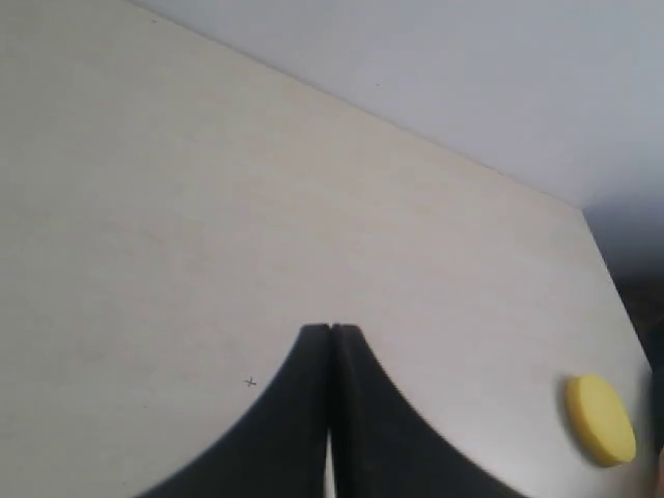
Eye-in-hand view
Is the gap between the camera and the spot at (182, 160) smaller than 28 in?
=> Yes.
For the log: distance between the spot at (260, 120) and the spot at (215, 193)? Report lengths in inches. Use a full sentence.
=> Measured point to point, the spot at (260, 120) and the spot at (215, 193) are 5.0 in apart.
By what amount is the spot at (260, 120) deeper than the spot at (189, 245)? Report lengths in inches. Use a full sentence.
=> Along the optical axis, the spot at (260, 120) lies beyond the spot at (189, 245) by 5.4 in.
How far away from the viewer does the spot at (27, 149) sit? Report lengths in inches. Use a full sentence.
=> The spot at (27, 149) is at a depth of 15.0 in.
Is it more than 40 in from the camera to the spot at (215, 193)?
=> No.
